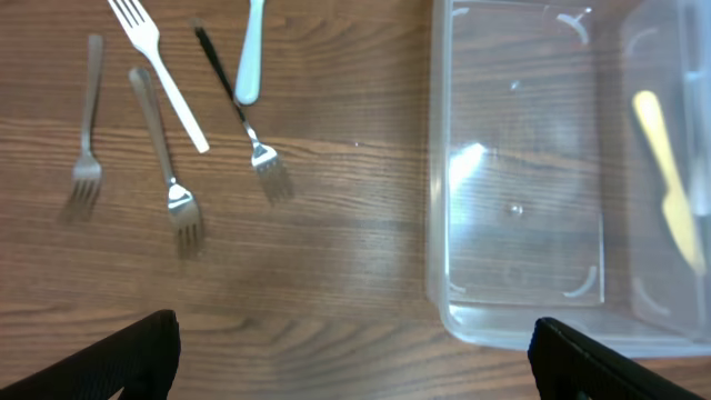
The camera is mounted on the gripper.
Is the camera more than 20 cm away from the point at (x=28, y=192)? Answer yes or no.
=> Yes
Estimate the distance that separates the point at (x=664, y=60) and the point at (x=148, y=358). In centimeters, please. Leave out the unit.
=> 47.9
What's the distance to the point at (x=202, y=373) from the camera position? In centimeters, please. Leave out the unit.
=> 30.3
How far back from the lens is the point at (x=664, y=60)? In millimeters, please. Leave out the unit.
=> 354
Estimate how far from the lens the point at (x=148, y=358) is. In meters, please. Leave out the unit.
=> 0.081
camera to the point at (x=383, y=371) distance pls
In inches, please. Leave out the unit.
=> 12.1
